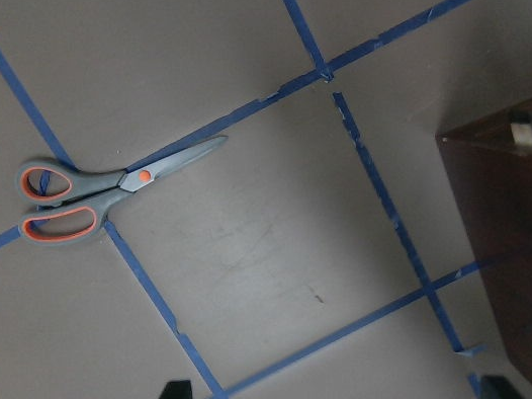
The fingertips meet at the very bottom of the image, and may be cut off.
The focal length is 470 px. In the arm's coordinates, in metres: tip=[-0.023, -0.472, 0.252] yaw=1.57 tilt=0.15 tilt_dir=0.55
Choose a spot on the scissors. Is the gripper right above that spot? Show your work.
Scissors: pixel (92, 194)
Going straight down, the gripper lands at: (288, 223)
Gap right in the image ≈ -0.160 m
Gap up in the image ≈ 0.029 m
Image right, in the arm's axes = (cos(yaw), sin(yaw)) = (cos(1.57), sin(1.57)) = (0.001, 1.000)
Image up, in the arm's axes = (-sin(yaw), cos(yaw)) = (-1.000, 0.001)
Move = gap right * image right + gap up * image up = -0.160 * (0.001, 1.000) + 0.029 * (-1.000, 0.001) = (-0.029, -0.160) m
Goal = tip + move = (-0.023, -0.472) + (-0.029, -0.160) = (-0.052, -0.632) m
Length of the move = sqrt((-0.029)^2 + (-0.160)^2) = 0.163 m
Lined up (within 0.02 m)? 0.163 >= 0.02, so no
